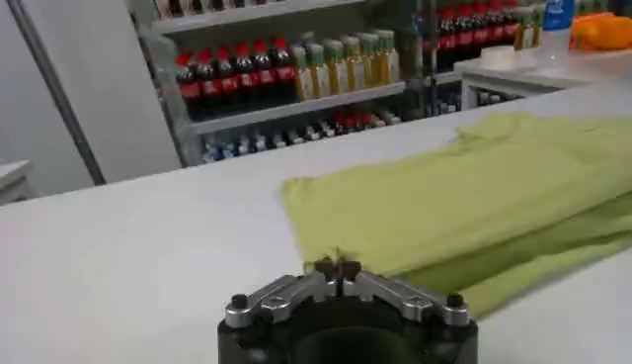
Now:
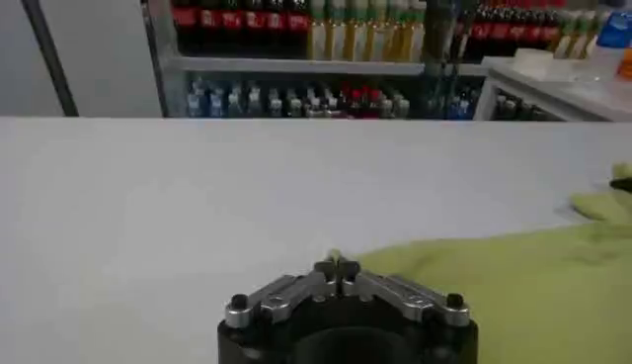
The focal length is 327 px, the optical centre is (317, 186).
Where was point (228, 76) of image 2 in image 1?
[236, 132]
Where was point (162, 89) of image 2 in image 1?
[182, 154]
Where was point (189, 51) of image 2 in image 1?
[199, 119]
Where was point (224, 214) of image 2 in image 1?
[247, 218]
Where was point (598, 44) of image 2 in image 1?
[545, 29]
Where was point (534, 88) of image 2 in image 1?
[504, 79]
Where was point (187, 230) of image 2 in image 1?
[222, 233]
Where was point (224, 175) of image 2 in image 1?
[243, 195]
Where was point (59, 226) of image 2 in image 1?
[133, 247]
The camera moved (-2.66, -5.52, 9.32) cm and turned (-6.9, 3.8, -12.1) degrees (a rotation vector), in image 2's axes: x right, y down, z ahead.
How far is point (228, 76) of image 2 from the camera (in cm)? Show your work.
Match in image 1: (236, 132)
Lens distortion: small
With the camera's turn undone = (236, 132) rotated by (6.9, -3.8, 12.1) degrees = (228, 70)
Disparity in y = 70 - 76 = -6 px, too small to triangulate
Estimated depth ~ 134.2 cm
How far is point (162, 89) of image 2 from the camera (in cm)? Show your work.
Match in image 1: (182, 154)
Lens distortion: small
With the camera's turn undone = (182, 154) rotated by (6.9, -3.8, 12.1) degrees = (167, 80)
Disparity in y = 80 - 89 = -9 px, too small to triangulate
Estimated depth ~ 102.7 cm
